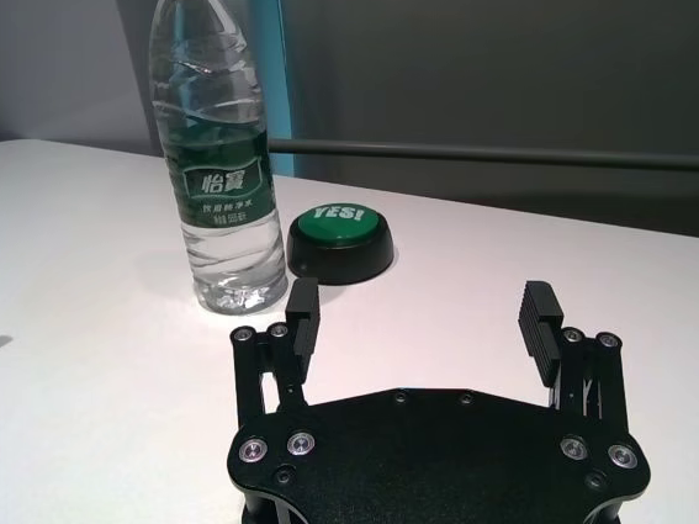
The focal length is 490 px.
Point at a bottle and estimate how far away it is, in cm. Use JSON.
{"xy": [206, 93], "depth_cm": 26.3}
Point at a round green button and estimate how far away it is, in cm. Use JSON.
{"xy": [329, 222], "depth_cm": 37.2}
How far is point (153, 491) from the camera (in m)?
0.217
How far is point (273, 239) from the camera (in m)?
0.327
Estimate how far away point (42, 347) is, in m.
0.306
